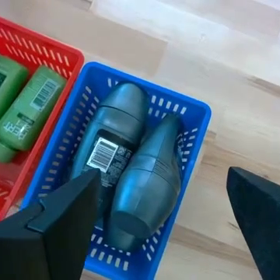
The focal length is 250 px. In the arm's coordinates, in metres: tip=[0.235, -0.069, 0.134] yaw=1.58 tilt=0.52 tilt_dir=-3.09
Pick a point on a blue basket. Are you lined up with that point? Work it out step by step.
Blue basket: pixel (199, 117)
Going straight down, the gripper lands at: (164, 183)
Error right in the picture ≈ 0.031 m
Error up in the picture ≈ 0.054 m
Picture right, in the arm's axes = (cos(yaw), sin(yaw)) = (cos(1.58), sin(1.58)) = (-0.009, 1.000)
Picture up, in the arm's axes = (-sin(yaw), cos(yaw)) = (-1.000, -0.009)
Move = error right × picture right + error up × picture up = 0.031 × (-0.009, 1.000) + 0.054 × (-1.000, -0.009) = (-0.054, 0.031) m
Target = tip + move = (0.235, -0.069) + (-0.054, 0.031) = (0.181, -0.038) m
Distance to move = √((-0.054)² + 0.031²) = 0.062 m
Lined up (within 0.02 m)? 0.062 ≥ 0.02, so no
